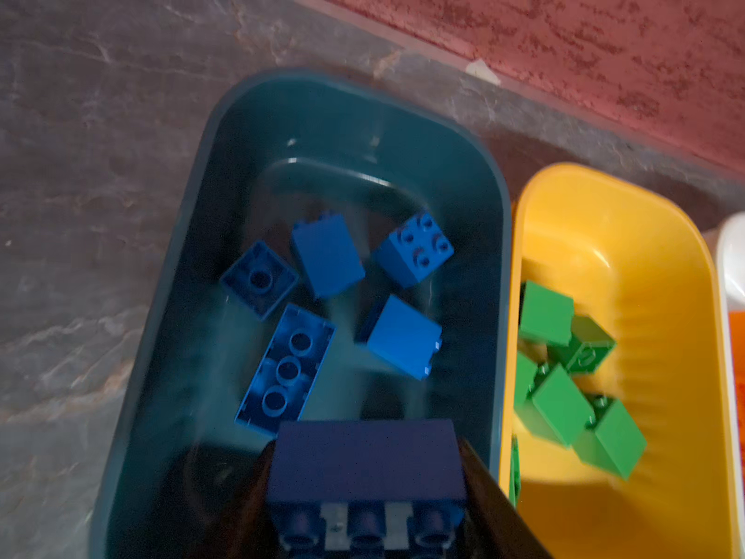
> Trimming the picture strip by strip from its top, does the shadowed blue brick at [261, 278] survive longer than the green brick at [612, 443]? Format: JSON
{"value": "no"}
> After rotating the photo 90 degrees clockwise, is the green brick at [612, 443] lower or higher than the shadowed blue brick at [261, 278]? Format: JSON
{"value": "lower"}
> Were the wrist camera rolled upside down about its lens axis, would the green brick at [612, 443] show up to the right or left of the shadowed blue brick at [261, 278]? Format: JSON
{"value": "left"}
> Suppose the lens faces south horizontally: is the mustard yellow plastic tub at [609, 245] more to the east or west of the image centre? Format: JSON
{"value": "west"}
